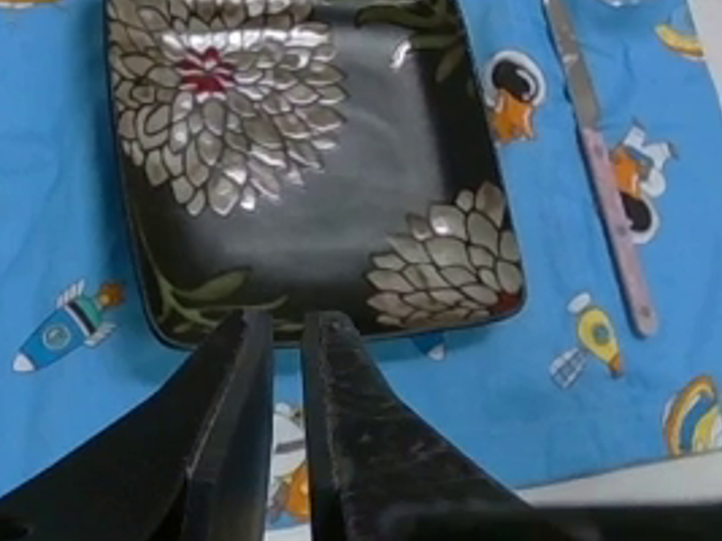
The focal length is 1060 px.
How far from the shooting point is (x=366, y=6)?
1.766 ft

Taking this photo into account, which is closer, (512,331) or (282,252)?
(282,252)

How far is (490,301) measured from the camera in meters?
0.51

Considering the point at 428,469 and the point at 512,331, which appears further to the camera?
the point at 512,331

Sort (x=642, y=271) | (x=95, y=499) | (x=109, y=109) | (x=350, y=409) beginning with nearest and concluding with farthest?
(x=95, y=499)
(x=350, y=409)
(x=109, y=109)
(x=642, y=271)

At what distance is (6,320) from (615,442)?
303 mm

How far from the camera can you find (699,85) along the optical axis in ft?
2.10

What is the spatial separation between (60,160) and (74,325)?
76 millimetres

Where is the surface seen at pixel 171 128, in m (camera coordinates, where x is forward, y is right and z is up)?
(0.484, -0.087, 0.066)

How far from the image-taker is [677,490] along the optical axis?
0.55 m

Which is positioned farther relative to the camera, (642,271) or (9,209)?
(642,271)

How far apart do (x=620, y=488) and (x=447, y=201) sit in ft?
0.55

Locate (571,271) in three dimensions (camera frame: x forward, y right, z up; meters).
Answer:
(0.562, 0.111, 0.000)

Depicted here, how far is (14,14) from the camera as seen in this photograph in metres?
0.48

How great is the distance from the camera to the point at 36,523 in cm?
7.5

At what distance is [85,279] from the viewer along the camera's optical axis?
46.3cm

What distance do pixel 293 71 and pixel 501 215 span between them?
0.13m

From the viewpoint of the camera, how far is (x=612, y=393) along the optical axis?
1.812 ft

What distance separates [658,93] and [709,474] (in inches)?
8.63

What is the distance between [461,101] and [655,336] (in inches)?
6.47

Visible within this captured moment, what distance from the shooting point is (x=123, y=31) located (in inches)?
18.85

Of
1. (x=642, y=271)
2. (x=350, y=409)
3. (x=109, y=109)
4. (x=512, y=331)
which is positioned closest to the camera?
(x=350, y=409)

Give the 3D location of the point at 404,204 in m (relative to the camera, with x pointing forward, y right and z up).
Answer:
(0.520, 0.021, 0.033)
